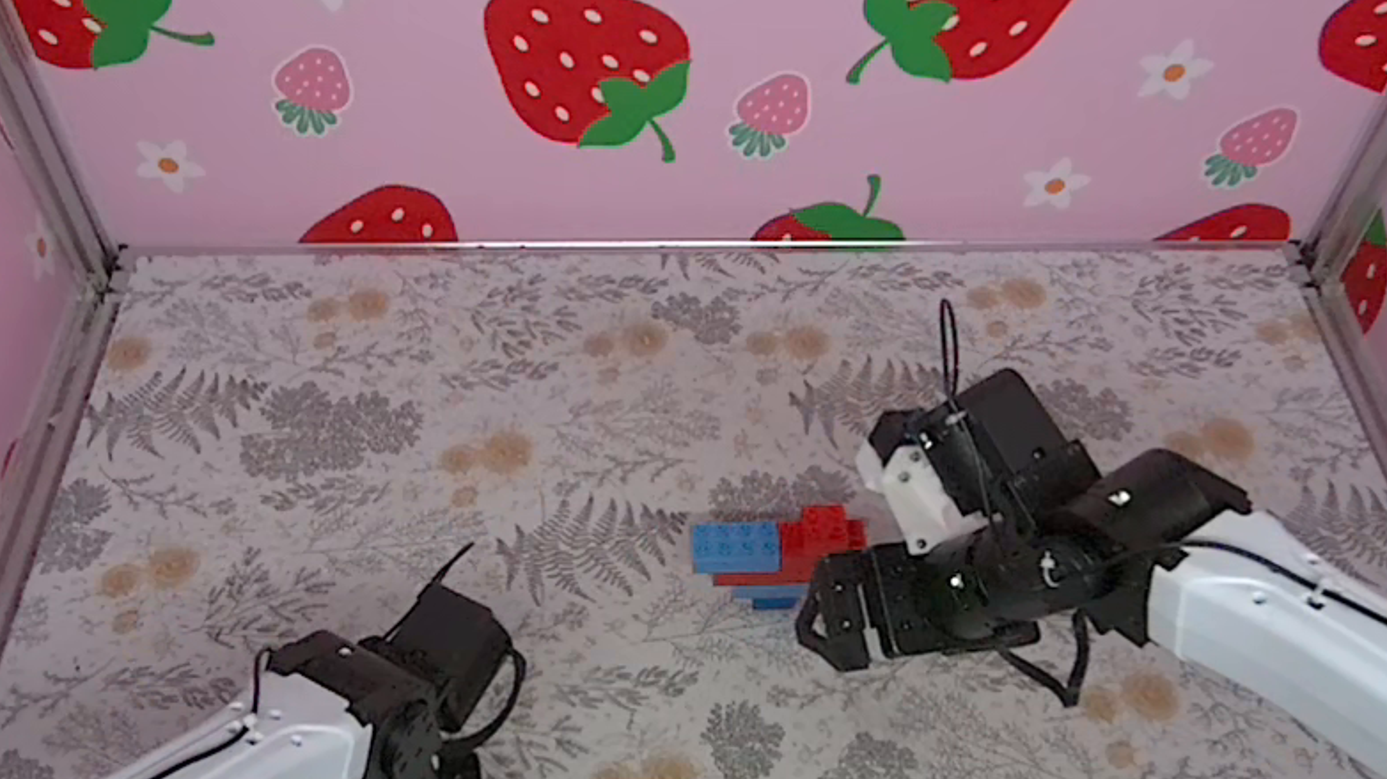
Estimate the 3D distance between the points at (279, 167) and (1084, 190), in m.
0.755
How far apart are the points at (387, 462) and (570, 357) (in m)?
0.187
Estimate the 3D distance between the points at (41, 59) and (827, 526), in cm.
76.7
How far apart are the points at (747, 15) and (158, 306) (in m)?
0.596
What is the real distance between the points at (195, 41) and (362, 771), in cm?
71.3
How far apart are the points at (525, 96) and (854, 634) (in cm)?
60.2
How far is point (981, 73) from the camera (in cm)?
112.4
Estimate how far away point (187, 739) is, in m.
0.555
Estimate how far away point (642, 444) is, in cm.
109.5
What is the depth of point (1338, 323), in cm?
124.1
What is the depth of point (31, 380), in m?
1.184
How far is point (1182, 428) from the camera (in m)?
1.106
